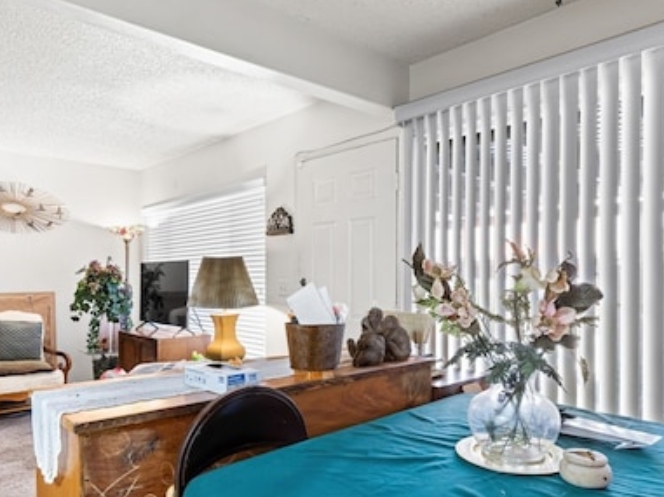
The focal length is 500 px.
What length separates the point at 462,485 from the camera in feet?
3.59

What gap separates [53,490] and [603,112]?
2614 mm

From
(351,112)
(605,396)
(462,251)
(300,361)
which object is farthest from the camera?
(351,112)

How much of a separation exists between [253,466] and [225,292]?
1279 millimetres

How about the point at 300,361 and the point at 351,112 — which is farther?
the point at 351,112

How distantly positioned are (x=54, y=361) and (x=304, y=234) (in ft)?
9.94

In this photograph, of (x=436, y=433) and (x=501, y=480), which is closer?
(x=501, y=480)

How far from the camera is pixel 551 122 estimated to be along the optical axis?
101 inches

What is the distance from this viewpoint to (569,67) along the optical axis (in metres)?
2.48

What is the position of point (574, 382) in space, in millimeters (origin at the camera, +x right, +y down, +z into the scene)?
(1124, 634, 2454)

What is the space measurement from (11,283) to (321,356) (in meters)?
4.56

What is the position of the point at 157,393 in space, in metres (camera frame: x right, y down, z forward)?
(-0.52, 0.43, 1.43)

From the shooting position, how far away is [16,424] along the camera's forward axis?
4.00 metres

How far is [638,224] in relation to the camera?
2293mm

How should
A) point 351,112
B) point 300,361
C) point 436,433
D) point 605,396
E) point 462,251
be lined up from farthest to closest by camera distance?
point 351,112 → point 462,251 → point 605,396 → point 300,361 → point 436,433

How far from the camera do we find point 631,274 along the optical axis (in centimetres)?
230

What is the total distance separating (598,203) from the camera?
2389mm

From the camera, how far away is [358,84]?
2965 mm

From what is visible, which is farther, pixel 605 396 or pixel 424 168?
pixel 424 168

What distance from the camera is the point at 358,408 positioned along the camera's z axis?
1792 millimetres

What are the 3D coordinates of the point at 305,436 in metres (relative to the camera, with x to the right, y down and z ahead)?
(-0.08, 0.54, 1.41)

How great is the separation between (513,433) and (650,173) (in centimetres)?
151

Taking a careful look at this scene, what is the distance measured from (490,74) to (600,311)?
1.36m
